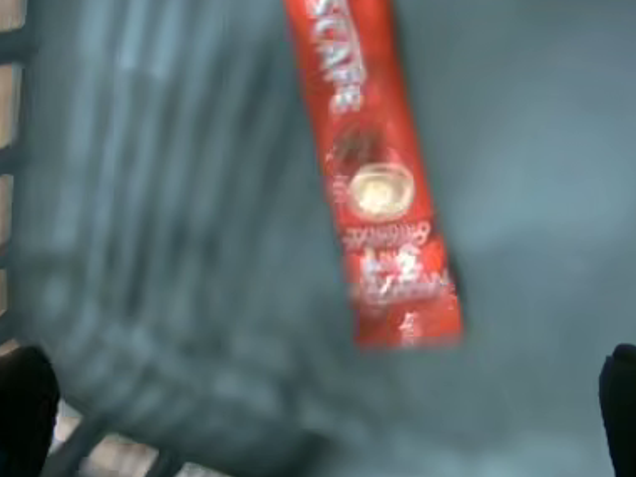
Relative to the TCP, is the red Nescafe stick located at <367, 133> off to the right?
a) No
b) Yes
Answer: b
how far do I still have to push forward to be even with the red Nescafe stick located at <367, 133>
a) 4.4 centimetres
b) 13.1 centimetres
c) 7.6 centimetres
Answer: c
